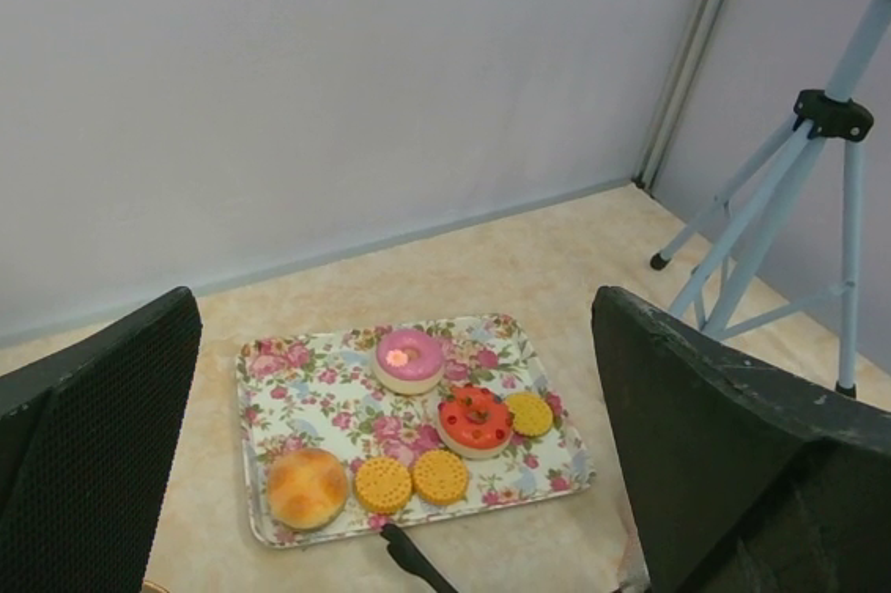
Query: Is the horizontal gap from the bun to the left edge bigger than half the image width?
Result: no
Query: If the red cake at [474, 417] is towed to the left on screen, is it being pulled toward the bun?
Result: yes
